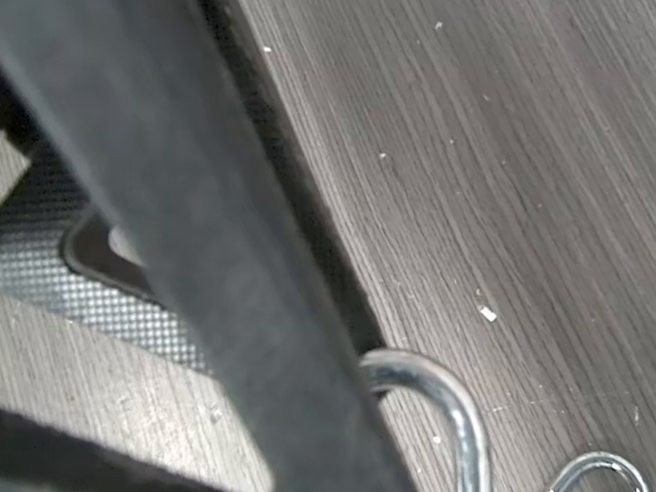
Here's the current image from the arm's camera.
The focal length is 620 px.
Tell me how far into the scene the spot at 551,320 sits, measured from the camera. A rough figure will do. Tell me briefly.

Roughly 9 in from the viewpoint.

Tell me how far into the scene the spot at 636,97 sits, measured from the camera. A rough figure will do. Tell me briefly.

Roughly 9 in from the viewpoint.

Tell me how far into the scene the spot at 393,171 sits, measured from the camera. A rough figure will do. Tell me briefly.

Roughly 10 in from the viewpoint.

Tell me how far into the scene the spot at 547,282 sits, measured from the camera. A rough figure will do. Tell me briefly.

Roughly 9 in from the viewpoint.

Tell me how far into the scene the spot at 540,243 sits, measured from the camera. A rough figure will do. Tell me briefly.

Roughly 9 in from the viewpoint.

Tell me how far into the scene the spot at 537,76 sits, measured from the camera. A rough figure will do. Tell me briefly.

Roughly 10 in from the viewpoint.

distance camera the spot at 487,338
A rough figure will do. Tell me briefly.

Depth: 9 in.

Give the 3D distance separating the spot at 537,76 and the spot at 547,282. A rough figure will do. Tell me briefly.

About 3 in, straight-line.

